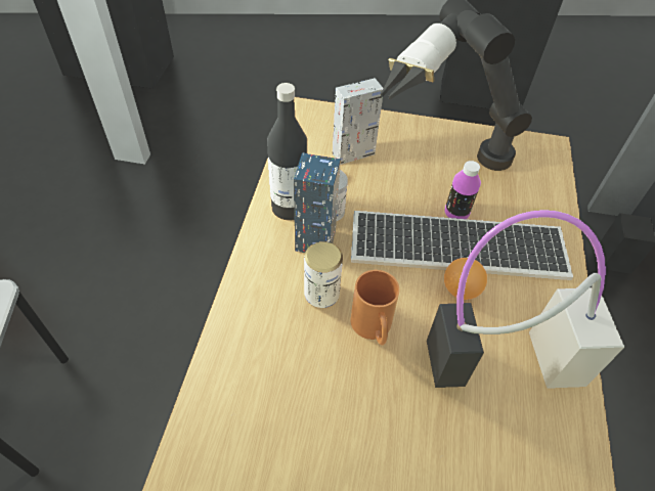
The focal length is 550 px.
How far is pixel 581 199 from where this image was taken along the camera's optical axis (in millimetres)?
2505

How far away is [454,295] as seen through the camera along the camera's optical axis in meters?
1.016

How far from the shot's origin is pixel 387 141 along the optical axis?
1.315 m

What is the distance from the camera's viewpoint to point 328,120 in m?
1.358

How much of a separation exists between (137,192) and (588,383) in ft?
6.694

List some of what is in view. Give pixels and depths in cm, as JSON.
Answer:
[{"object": "bottle", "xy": [464, 191], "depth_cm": 109.7}, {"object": "box", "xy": [356, 120], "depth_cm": 117.5}]

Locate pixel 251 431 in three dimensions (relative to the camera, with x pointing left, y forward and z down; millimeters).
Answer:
(121, 873, 296)

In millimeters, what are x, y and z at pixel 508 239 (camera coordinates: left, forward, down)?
(-368, 1115, -11)

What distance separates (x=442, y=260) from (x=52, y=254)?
175.3cm

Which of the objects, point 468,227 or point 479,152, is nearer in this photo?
point 468,227

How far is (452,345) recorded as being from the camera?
32.97 inches

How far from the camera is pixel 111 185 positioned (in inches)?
96.87

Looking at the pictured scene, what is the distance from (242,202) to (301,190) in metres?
1.507

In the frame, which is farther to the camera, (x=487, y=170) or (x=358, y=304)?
(x=487, y=170)

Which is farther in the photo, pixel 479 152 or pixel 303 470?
pixel 479 152

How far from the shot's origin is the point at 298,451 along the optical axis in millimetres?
855

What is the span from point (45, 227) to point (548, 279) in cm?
203.0

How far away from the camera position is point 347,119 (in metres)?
1.161
